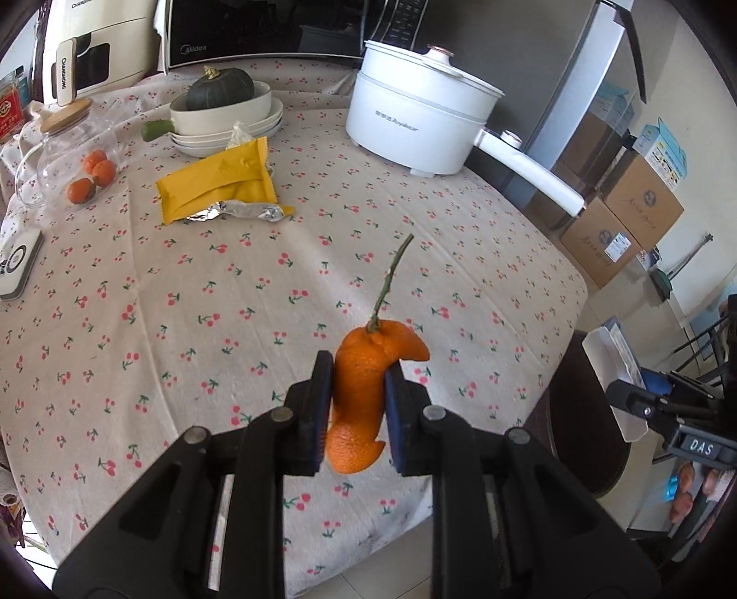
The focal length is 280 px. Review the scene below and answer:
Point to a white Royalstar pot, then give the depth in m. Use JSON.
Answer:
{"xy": [415, 125], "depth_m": 0.335}

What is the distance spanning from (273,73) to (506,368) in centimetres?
55.3

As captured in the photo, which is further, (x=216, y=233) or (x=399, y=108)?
(x=399, y=108)

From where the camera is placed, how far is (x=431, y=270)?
0.28 metres

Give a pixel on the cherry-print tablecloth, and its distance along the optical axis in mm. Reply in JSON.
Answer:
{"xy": [184, 286], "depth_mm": 213}

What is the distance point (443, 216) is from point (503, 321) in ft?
0.53

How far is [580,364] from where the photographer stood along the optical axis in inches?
14.14

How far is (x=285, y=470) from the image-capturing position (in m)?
0.06

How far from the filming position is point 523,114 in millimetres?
434

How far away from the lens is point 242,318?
211mm

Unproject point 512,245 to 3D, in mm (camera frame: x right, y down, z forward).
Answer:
(222, -63, 357)

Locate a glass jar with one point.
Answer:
(69, 157)

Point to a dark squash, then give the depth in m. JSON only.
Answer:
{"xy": [221, 90], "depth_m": 0.270}

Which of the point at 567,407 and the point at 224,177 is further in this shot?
the point at 567,407

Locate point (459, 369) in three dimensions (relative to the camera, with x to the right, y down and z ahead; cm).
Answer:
(8.4, 6.5, 21.6)

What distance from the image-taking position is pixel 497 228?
37.4cm

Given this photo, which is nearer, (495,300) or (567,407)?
(495,300)

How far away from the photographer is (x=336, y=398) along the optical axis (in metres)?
0.10

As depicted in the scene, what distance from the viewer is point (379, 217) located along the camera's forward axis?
12.34 inches

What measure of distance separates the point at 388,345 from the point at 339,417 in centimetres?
3.4

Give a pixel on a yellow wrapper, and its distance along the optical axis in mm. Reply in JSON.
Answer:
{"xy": [221, 184], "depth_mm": 240}

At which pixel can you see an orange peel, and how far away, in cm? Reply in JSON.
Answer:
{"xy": [364, 392], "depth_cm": 9.9}

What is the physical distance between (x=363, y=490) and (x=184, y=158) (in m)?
0.43
